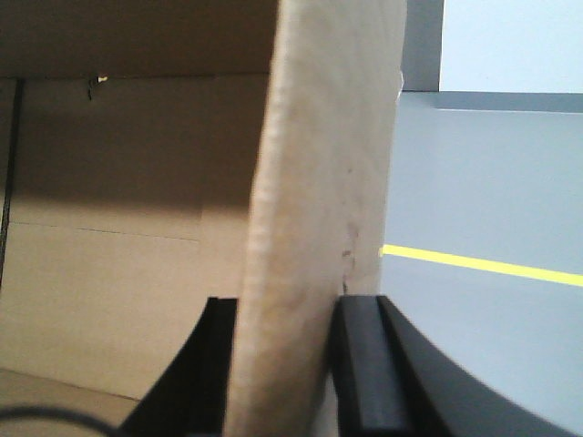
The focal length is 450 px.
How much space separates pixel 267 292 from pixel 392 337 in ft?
0.10

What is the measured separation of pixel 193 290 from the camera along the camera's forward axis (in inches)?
13.94

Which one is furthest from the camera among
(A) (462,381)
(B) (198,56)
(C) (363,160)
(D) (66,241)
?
(D) (66,241)

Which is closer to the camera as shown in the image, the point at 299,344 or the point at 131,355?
the point at 299,344

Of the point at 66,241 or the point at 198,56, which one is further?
the point at 66,241

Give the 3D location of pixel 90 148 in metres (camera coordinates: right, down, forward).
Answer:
(-0.176, -0.048, 0.398)

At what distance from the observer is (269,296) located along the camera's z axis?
7.6 centimetres

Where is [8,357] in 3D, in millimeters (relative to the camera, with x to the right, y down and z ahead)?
(-247, 135, 396)

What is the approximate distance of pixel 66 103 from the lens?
40.8cm

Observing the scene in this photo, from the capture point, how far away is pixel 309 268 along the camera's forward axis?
0.09 metres

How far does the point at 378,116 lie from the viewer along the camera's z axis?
0.16 metres

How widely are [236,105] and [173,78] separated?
0.06m

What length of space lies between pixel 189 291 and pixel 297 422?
0.28m

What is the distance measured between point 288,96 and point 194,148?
29.6 cm

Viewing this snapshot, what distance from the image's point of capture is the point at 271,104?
80mm

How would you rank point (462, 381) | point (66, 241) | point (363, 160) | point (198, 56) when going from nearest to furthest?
point (462, 381) → point (363, 160) → point (198, 56) → point (66, 241)

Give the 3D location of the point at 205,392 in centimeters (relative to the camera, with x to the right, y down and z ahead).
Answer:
(-1.6, 3.5, 8.3)

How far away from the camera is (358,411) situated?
7.4 cm

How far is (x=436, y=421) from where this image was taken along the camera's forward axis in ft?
0.21

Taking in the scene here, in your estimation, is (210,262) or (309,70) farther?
(210,262)

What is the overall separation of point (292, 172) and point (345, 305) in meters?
0.04

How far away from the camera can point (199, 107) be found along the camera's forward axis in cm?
36.1

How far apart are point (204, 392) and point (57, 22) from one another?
0.27 meters
